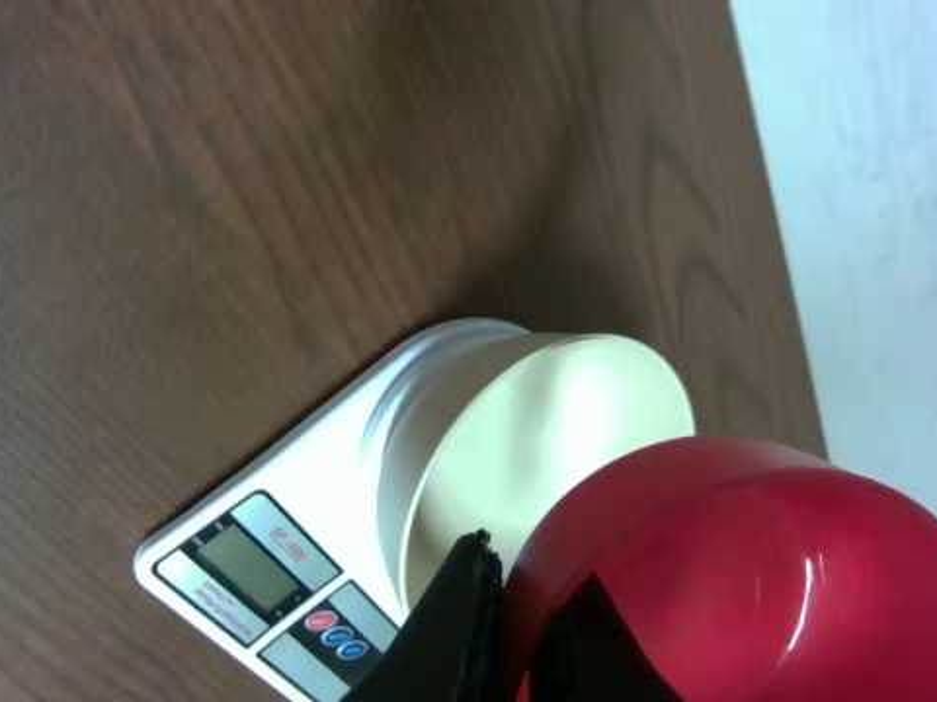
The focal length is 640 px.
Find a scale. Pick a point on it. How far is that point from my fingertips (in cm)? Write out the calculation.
Where the fingertips would meet: pixel (517, 576), depth ≈ 9.5 cm
Scale: pixel (278, 564), depth ≈ 29.5 cm
Ahead = object depth - fingertip depth = 29.5 - 9.5 = 20.0 cm
Right of the fingertips ≈ -11.4 cm
Down from the fingertips ≈ 6.6 cm
Straight-line distance = sqrt(ahead^2 + right^2 + down^2) = sqrt(20.0^2 + (-11.4)^2 + 6.6^2) = 23.9 cm
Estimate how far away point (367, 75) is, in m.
0.285
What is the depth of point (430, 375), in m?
0.289
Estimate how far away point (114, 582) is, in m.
0.271
